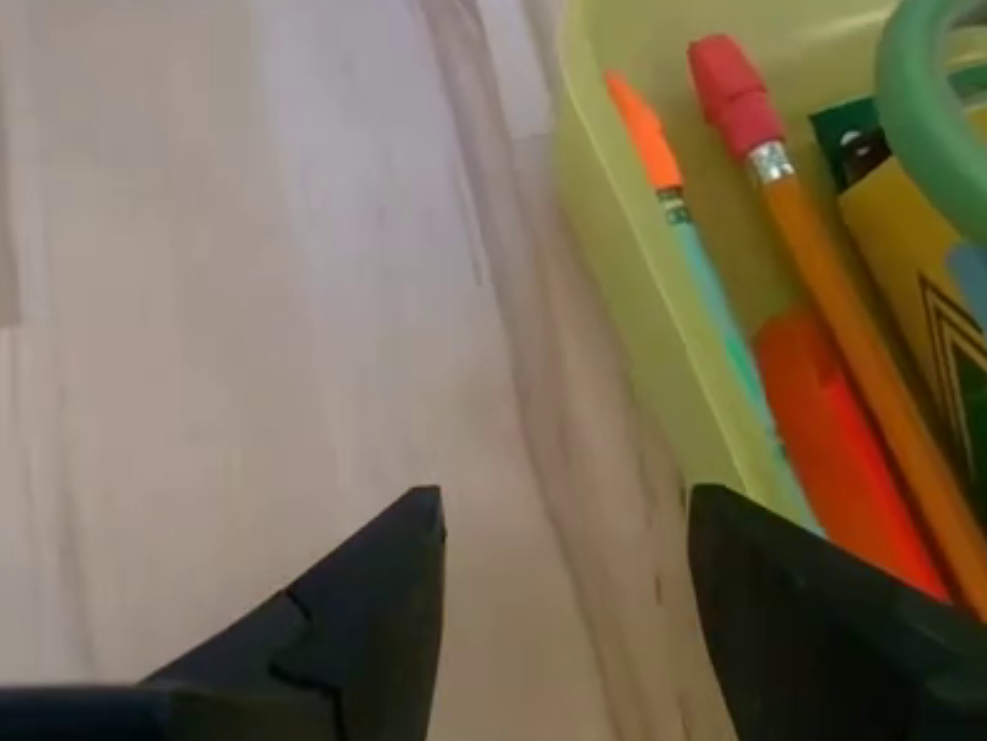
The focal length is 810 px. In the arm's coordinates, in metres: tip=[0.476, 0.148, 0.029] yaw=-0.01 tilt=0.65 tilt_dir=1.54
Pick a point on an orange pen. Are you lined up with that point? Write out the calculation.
Orange pen: pixel (849, 451)
Where the gripper would land, going straight down: (555, 542)
Offset right in the picture ≈ 0.043 m
Offset up in the picture ≈ 0.011 m
Picture right, in the arm's axes = (cos(yaw), sin(yaw)) = (cos(-0.01), sin(-0.01)) = (1.000, -0.010)
Picture up, in the arm's axes = (-sin(yaw), cos(yaw)) = (0.010, 1.000)
Move = offset right · picture right + offset up · picture up = 0.043 · (1.000, -0.010) + 0.011 · (0.010, 1.000) = (0.043, 0.011) m
New position = tip + move = (0.476, 0.148) + (0.043, 0.011) = (0.519, 0.159) m
Length of the move = √(0.043² + 0.011²) = 0.044 m
Lined up (within 0.02 m)? 0.044 ≥ 0.02, so no
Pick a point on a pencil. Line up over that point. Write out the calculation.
Pencil: pixel (814, 244)
Where the gripper would land, going straight down: (555, 542)
Offset right in the picture ≈ 0.042 m
Offset up in the picture ≈ 0.046 m
Picture right, in the arm's axes = (cos(yaw), sin(yaw)) = (cos(-0.01), sin(-0.01)) = (1.000, -0.010)
Picture up, in the arm's axes = (-sin(yaw), cos(yaw)) = (0.010, 1.000)
Move = offset right · picture right + offset up · picture up = 0.042 · (1.000, -0.010) + 0.046 · (0.010, 1.000) = (0.042, 0.046) m
New position = tip + move = (0.476, 0.148) + (0.042, 0.046) = (0.518, 0.194) m
Length of the move = √(0.042² + 0.046²) = 0.062 m
Lined up to begin with (within 0.02 m)? 0.062 ≥ 0.02, so no
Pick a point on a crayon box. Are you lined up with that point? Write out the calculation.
Crayon box: pixel (898, 234)
Where the gripper would land, going straight down: (555, 542)
Offset right in the picture ≈ 0.052 m
Offset up in the picture ≈ 0.044 m
Picture right, in the arm's axes = (cos(yaw), sin(yaw)) = (cos(-0.01), sin(-0.01)) = (1.000, -0.010)
Picture up, in the arm's axes = (-sin(yaw), cos(yaw)) = (0.010, 1.000)
Move = offset right · picture right + offset up · picture up = 0.052 · (1.000, -0.010) + 0.044 · (0.010, 1.000) = (0.052, 0.043) m
New position = tip + move = (0.476, 0.148) + (0.052, 0.043) = (0.528, 0.191) m
Length of the move = √(0.052² + 0.043²) = 0.067 m
Lined up (within 0.02 m)? 0.067 ≥ 0.02, so no
